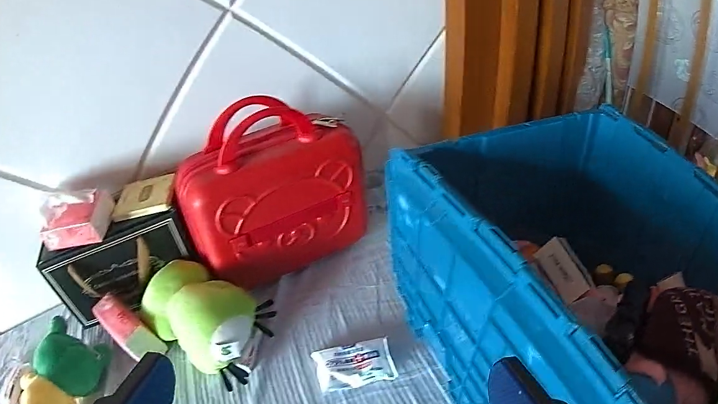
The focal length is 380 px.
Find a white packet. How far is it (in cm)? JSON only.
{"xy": [357, 363], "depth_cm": 52.8}
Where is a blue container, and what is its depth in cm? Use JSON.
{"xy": [459, 275], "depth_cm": 31.2}
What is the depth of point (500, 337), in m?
0.27
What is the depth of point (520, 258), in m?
0.26
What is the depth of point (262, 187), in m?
0.54
